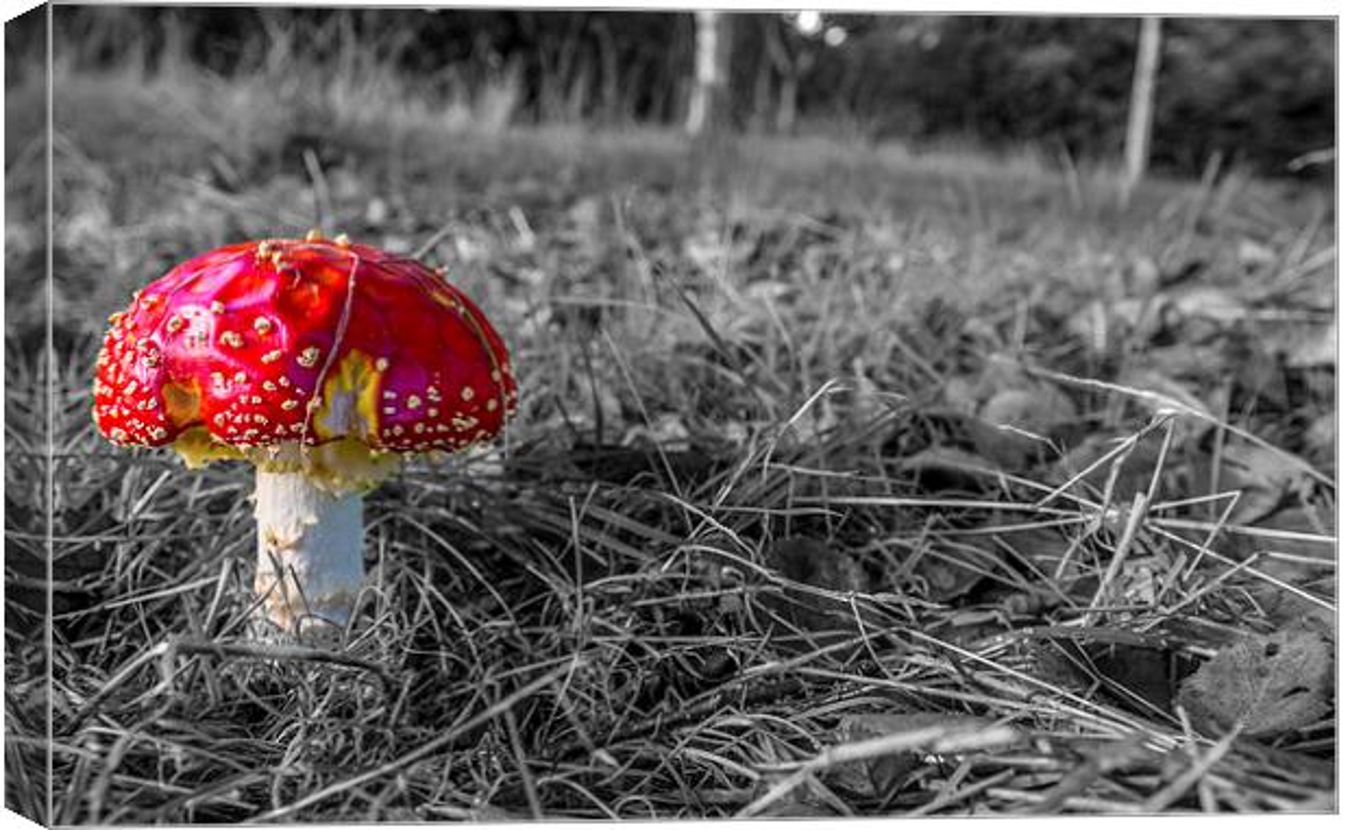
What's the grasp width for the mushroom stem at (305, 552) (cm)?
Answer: 2.7 cm.
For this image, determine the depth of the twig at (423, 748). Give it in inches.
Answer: 15.1 in.
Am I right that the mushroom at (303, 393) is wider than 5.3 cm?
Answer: Yes.
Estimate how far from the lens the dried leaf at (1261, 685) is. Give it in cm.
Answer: 41.3 cm.
